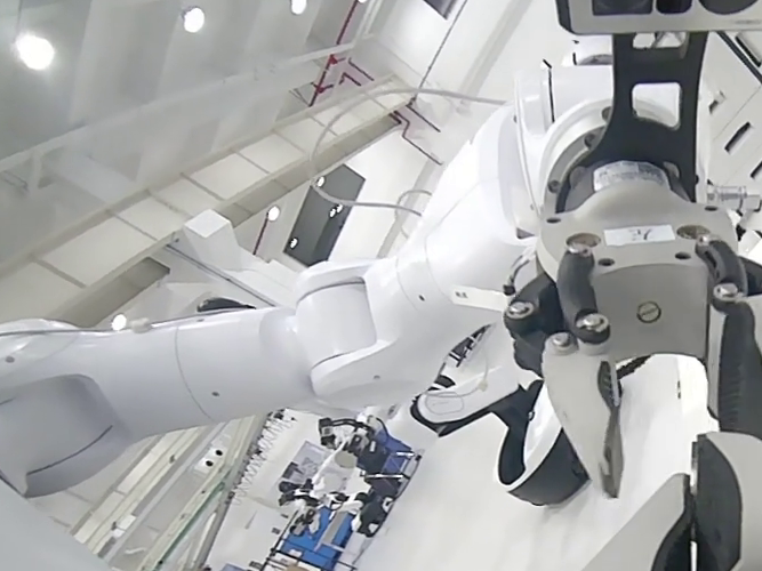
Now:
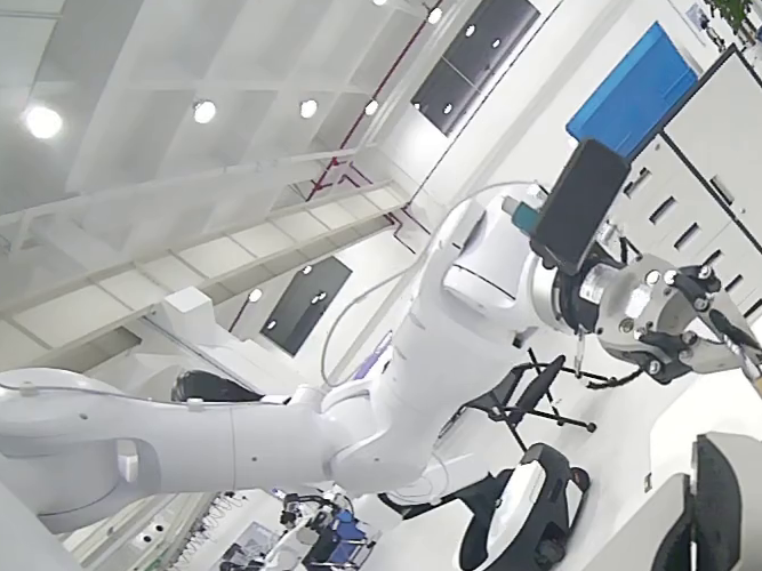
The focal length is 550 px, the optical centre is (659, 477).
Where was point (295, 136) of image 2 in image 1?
[289, 36]
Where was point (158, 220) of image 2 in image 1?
[164, 144]
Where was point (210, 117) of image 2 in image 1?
[201, 24]
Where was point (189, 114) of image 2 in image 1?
[179, 24]
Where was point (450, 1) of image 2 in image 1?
out of view
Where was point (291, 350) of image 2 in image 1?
[317, 269]
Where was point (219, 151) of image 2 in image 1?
[216, 61]
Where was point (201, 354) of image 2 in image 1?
[230, 279]
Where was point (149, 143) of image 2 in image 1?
[142, 61]
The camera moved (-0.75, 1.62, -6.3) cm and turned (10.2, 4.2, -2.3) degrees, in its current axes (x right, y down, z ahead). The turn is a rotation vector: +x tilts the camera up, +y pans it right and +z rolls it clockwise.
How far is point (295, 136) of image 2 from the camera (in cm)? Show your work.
In image 1: (289, 36)
Lens distortion: too large to triangulate
Depth ≈ 500.4 cm
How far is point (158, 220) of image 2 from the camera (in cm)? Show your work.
In image 1: (164, 144)
Lens distortion: too large to triangulate
Depth ≈ 414.8 cm
